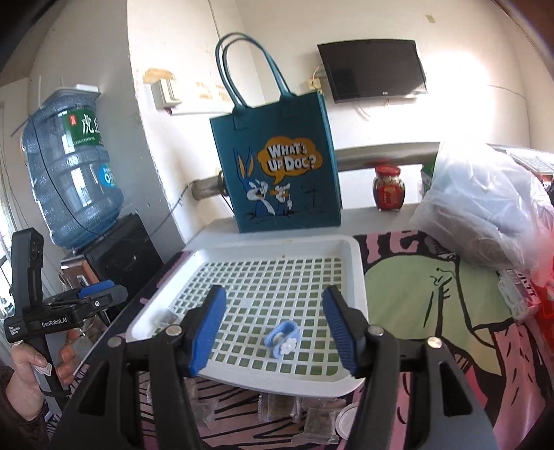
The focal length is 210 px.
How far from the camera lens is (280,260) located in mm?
364

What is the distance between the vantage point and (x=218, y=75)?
77.0 centimetres

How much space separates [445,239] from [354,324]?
1.037 feet

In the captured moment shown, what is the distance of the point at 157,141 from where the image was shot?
47.4cm

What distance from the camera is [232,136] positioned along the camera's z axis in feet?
1.436

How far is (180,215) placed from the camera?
1.856 feet

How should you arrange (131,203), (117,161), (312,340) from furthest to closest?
1. (131,203)
2. (117,161)
3. (312,340)

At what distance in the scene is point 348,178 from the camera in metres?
1.479

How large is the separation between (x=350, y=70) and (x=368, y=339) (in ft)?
5.124

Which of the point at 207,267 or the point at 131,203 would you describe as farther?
the point at 131,203

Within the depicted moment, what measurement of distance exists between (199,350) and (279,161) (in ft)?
1.413

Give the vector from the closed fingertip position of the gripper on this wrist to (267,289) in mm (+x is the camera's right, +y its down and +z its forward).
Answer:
(-11, 46, 176)

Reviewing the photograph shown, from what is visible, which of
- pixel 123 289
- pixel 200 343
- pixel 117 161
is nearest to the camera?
pixel 200 343

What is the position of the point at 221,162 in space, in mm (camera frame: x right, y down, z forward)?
(-121, -164, 460)

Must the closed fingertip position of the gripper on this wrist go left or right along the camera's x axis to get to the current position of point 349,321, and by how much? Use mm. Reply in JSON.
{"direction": "right", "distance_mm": 31}

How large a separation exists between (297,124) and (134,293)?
0.561 meters

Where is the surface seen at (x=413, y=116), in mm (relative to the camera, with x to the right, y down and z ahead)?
(1000, -842, 1117)

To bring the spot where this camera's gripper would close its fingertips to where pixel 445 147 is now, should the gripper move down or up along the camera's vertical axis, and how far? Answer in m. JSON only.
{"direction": "up", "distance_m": 0.172}

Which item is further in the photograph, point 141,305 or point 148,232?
point 148,232

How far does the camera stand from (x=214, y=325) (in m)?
0.092

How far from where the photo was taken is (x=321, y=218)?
1.520 ft

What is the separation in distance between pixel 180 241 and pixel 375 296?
523mm

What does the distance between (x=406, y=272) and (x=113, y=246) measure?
611mm

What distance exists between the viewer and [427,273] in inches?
9.85

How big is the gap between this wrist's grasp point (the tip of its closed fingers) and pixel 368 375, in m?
0.079

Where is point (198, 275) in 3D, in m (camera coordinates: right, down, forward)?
(-0.144, 0.079, 0.378)

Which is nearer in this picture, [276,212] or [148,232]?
[276,212]
